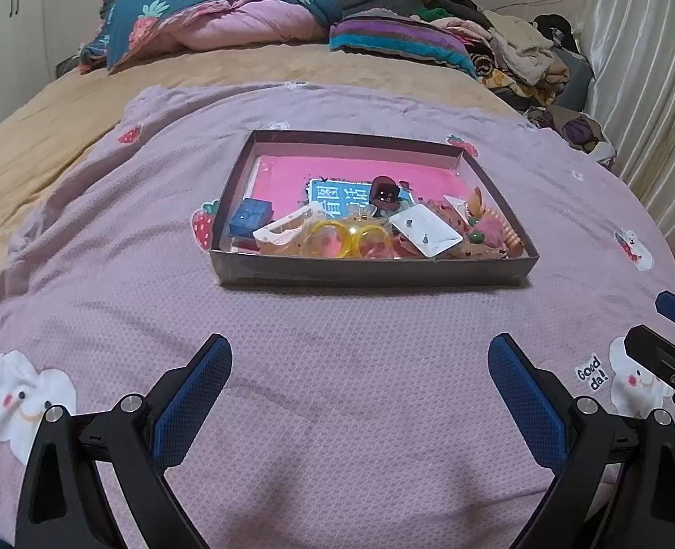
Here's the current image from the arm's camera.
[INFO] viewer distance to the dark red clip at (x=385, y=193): 30 cm.
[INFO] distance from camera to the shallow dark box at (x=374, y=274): 26 cm.
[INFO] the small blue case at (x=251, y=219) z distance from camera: 28 cm.
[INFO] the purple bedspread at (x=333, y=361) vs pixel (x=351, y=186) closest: The purple bedspread at (x=333, y=361).
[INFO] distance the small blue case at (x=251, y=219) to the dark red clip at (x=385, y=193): 13 cm.
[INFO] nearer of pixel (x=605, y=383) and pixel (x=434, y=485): Pixel (x=434, y=485).
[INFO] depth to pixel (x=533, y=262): 27 cm.
